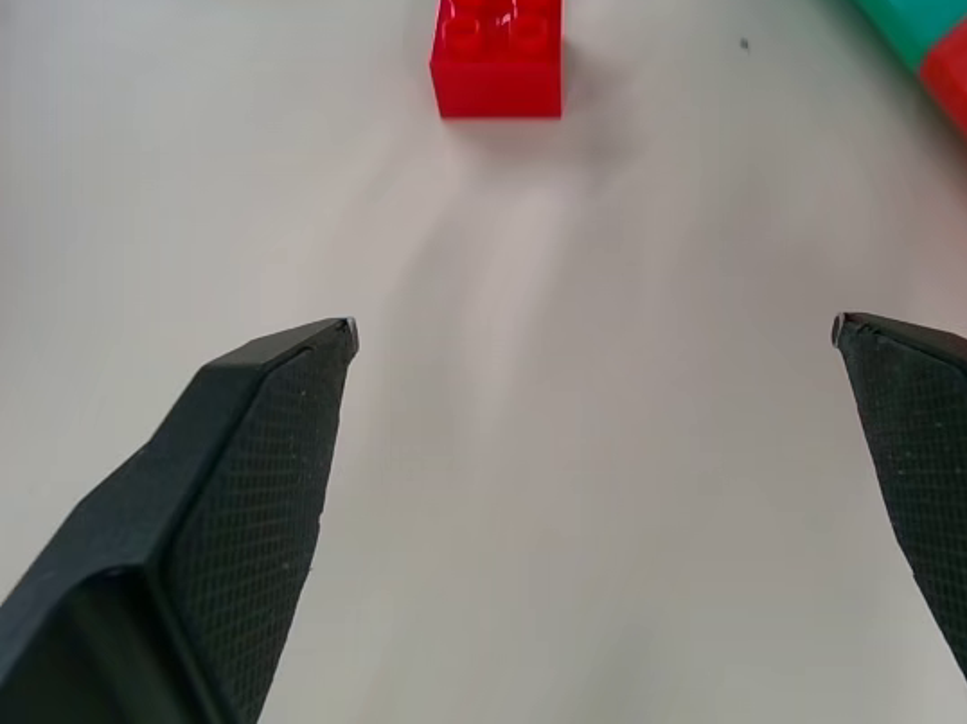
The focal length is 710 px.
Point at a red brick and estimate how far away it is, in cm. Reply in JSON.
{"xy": [498, 42], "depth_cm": 18.3}
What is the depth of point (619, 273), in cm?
17.1
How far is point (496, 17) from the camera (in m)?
0.187
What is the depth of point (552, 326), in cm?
16.4
